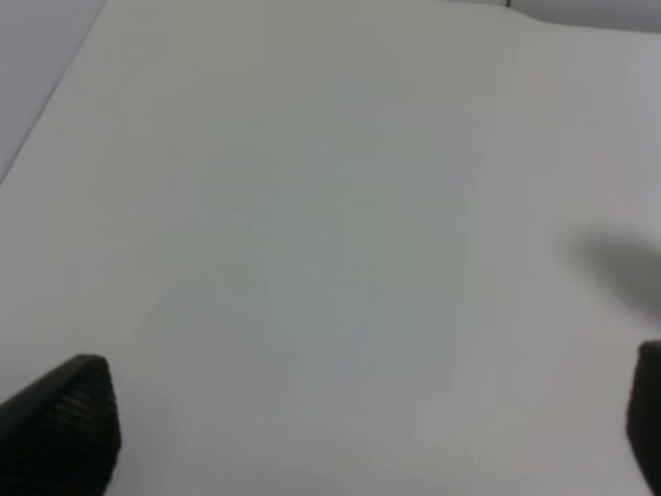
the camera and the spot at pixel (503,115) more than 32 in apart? no
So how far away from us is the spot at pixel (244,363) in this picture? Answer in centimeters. roughly 36 cm
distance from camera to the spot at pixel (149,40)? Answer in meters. roughly 0.59 m
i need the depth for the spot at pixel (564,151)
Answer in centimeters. roughly 50 cm
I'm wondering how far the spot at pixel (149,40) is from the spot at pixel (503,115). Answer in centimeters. roughly 33 cm
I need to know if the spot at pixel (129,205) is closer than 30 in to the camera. yes
